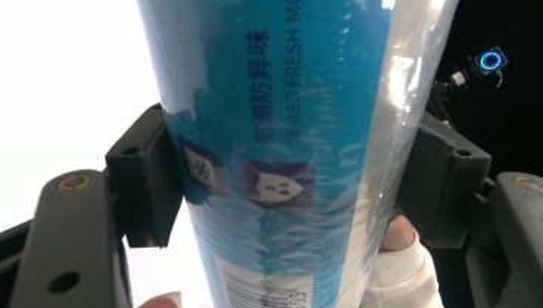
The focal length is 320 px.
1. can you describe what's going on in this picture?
a dark two-jawed gripper is holding a shiny blue plastic-wrapped package with chinese and english text and a barcode on it. fingertips and a pale sleeve or glove show near the bottom. the background is bright white on the left and black on the right, with a small device glowing with a blue ring at the upper right.
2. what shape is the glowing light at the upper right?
a small ring
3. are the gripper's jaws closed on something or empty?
they're closed around the blue package.
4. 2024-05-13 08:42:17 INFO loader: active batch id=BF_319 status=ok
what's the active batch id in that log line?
the active batch id is BF_319.
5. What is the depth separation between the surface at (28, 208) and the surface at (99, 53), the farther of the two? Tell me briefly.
About 4.8 inches further away.
